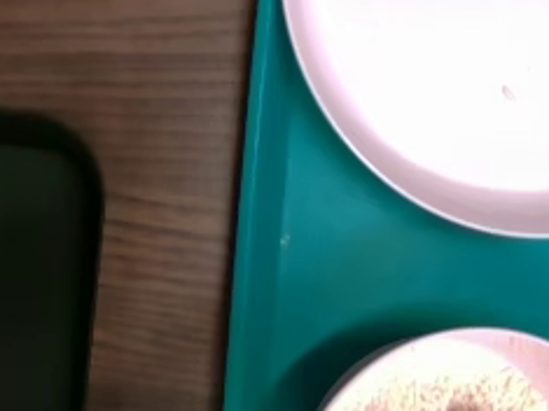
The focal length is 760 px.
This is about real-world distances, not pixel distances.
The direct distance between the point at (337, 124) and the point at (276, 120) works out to 2.4 centimetres.
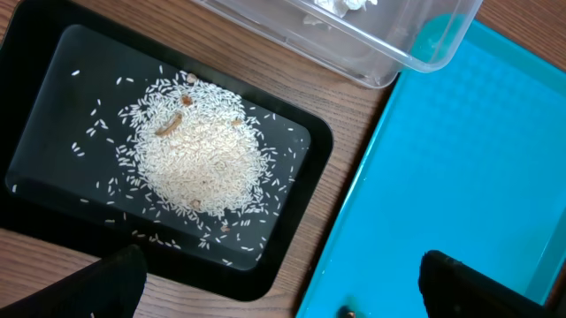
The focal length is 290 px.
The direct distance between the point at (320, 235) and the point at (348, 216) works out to 3.7 centimetres.
